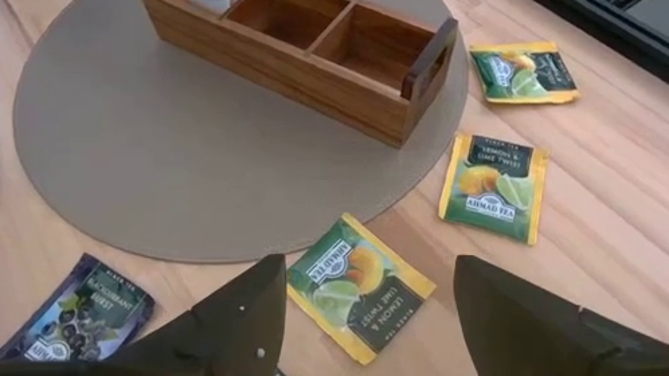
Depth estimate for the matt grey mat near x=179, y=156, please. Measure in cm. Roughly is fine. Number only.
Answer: 33
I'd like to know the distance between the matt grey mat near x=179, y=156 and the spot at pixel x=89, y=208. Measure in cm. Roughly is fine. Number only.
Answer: 7
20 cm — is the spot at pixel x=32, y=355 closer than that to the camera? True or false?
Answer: False.
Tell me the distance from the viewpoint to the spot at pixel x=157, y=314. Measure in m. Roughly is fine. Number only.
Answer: 0.27
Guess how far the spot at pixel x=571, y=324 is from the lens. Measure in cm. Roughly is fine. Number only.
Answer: 7
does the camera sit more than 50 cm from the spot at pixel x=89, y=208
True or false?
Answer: False.
